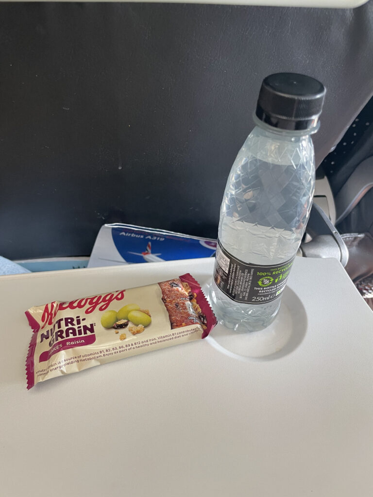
Prompt: Jaw opening for the plastic water bottle? Measure in centimeters. Roughly is fine. Answer in JSON.
Response: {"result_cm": 5}

Prompt: How wide does the black bottle cap located at (x=290, y=101) measure? Measure in centimeters. Roughly is fine. Answer in JSON.
Response: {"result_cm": 3}

Prompt: Given the black bottle cap located at (x=290, y=101) and the plastic water bottle, return the one farther from the camera. Answer in JSON.
Response: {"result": "plastic water bottle"}

